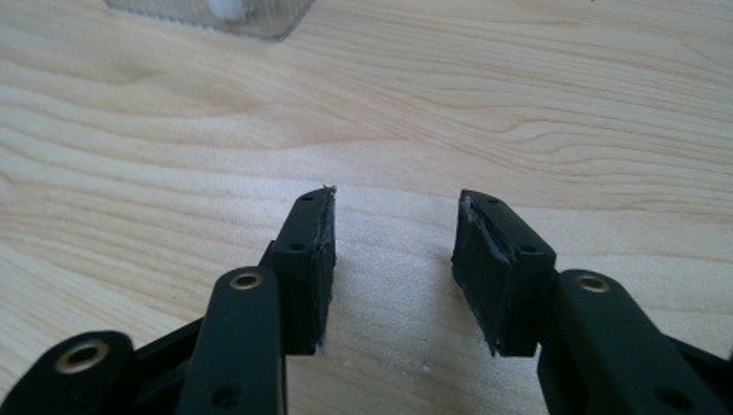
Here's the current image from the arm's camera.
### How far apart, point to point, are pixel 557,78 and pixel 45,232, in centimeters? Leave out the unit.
19.6

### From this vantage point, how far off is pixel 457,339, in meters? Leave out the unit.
0.102

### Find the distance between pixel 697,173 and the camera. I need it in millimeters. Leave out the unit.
129

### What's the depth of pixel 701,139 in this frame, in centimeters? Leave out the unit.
13.7

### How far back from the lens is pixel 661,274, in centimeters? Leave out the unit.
11.0

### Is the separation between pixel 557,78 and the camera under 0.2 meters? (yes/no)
Yes

